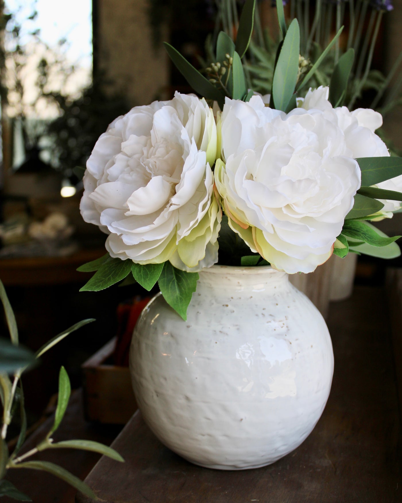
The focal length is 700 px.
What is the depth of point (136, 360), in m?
0.63
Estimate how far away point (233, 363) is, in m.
0.59
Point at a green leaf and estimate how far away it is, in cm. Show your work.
Position in the image: (286, 68)
Edges: (279, 109), (295, 19)
Size in pixels = √((295 − 279)² + (109 − 19)²) = 91 px
Real size ≈ 7.9 cm
Depth = focal length × real size / size in pixels = 700 × 7.9 / 91 = 60.8 cm
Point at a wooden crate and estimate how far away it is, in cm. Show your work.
Position in the image: (107, 388)
Edges: (100, 348), (113, 423)
Size in pixels = √((113 − 100)² + (423 − 348)²) = 76 px
Real size ≈ 9.7 cm
Depth = focal length × real size / size in pixels = 700 × 9.7 / 76 = 89.3 cm
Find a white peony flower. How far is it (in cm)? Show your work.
Position in the image: (285, 182)
Edges: (255, 96), (314, 268)
Size in pixels = √((314 − 255)² + (268 − 96)²) = 182 px
Real size ≈ 14.2 cm
Depth = focal length × real size / size in pixels = 700 × 14.2 / 182 = 54.6 cm
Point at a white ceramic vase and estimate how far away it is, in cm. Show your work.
Position in the image: (233, 368)
Edges: (157, 436), (309, 302)
Size in pixels = √((309 − 157)² + (436 − 302)²) = 203 px
Real size ≈ 17.4 cm
Depth = focal length × real size / size in pixels = 700 × 17.4 / 203 = 60.0 cm
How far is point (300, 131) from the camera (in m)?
0.55
